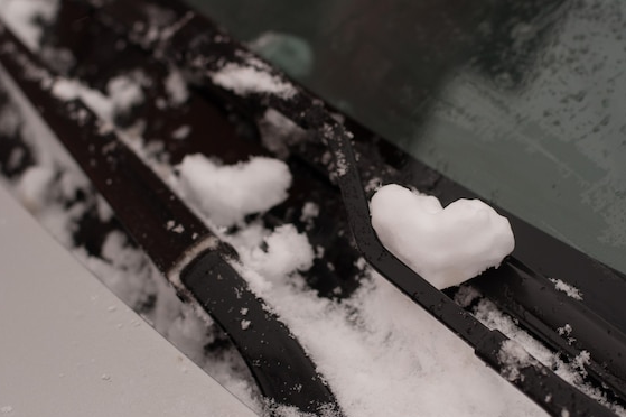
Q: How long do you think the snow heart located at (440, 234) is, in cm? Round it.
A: 7 cm end to end.
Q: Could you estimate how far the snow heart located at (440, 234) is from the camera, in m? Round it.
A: 0.50 m or so.
